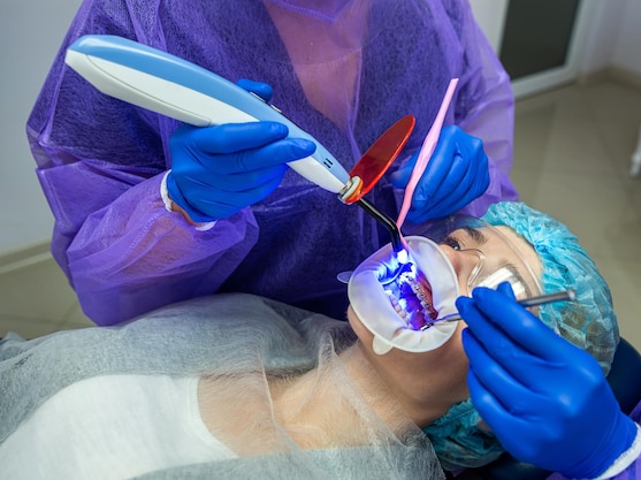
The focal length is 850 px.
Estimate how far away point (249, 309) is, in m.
0.960
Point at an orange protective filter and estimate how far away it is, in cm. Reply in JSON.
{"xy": [380, 157], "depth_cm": 83.6}
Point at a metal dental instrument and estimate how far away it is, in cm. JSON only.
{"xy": [521, 303], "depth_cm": 71.5}
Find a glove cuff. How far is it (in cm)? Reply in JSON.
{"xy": [182, 203], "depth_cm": 80.2}
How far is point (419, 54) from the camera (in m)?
0.928
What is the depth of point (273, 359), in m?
0.915
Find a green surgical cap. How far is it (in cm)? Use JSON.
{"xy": [559, 317], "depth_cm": 85.1}
